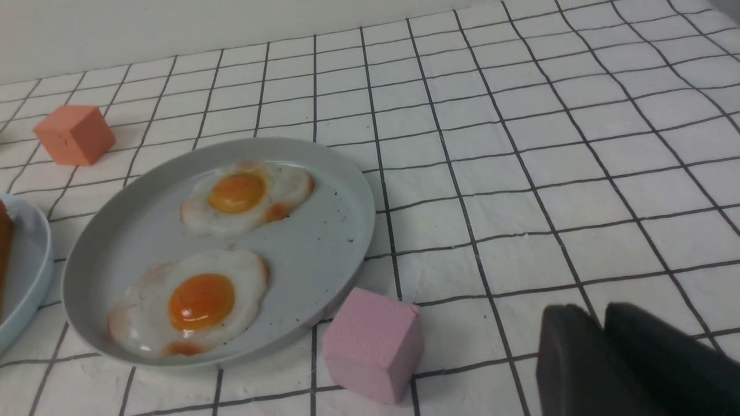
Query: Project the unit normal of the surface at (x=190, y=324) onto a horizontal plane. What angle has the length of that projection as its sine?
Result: 25 degrees
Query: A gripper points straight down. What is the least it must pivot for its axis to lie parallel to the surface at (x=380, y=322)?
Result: 88 degrees
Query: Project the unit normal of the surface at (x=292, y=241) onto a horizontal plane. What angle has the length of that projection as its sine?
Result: 1 degree
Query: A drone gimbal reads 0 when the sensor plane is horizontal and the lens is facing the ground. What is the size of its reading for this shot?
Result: 48 degrees
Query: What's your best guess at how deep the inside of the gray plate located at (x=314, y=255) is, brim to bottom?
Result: 1.7 centimetres
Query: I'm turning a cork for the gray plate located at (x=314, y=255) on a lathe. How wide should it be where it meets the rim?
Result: 17.5 centimetres
